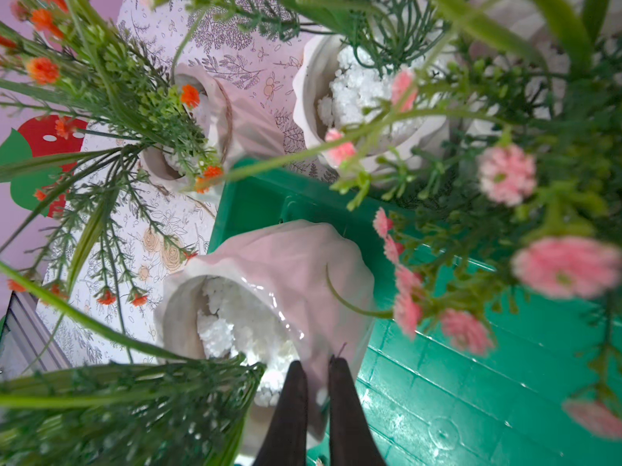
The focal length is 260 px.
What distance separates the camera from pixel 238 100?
7.63 inches

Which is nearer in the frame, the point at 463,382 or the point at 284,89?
the point at 463,382

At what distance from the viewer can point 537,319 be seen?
6.22 inches

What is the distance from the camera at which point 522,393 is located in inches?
6.31

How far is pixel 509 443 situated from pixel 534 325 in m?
0.071

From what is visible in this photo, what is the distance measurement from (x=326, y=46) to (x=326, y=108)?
3.0 centimetres

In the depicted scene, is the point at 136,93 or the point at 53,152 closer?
the point at 136,93

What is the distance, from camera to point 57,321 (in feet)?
1.347

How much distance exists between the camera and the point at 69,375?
8.6cm

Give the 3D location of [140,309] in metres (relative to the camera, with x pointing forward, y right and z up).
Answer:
(0.324, -0.207, -0.086)

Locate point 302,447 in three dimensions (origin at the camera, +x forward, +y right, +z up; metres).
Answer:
(0.063, -0.002, -0.048)

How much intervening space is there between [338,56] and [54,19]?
13.2 centimetres

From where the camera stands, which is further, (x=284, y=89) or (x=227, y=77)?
(x=227, y=77)

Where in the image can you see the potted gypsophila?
(291,262)

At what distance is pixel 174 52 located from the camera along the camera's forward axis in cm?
31.0

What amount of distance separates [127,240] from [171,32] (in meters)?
0.243

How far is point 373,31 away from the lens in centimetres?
12.4

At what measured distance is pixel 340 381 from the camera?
0.081 metres
